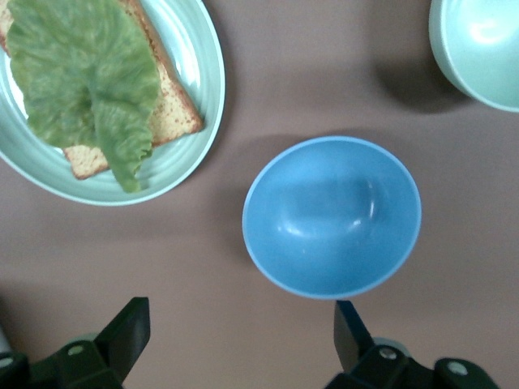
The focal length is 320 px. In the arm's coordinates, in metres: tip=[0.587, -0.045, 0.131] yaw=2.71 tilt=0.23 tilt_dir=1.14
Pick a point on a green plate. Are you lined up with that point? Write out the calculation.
Green plate: pixel (207, 90)
Where the gripper would land: (248, 243)
Error right in the picture ≈ -0.031 m
Error up in the picture ≈ 0.115 m
Picture right, in the arm's axes = (cos(yaw), sin(yaw)) = (cos(2.71), sin(2.71)) = (-0.908, 0.418)
Picture up, in the arm's axes = (-sin(yaw), cos(yaw)) = (-0.418, -0.908)
Move = error right * picture right + error up * picture up = -0.031 * (-0.908, 0.418) + 0.115 * (-0.418, -0.908) = (-0.020, -0.117) m
Target = tip + move = (0.587, -0.045) + (-0.020, -0.117) = (0.567, -0.162) m
Distance to move = sqrt((-0.020)^2 + (-0.117)^2) = 0.119 m
Lined up (within 0.02 m)? 0.119 >= 0.02, so no
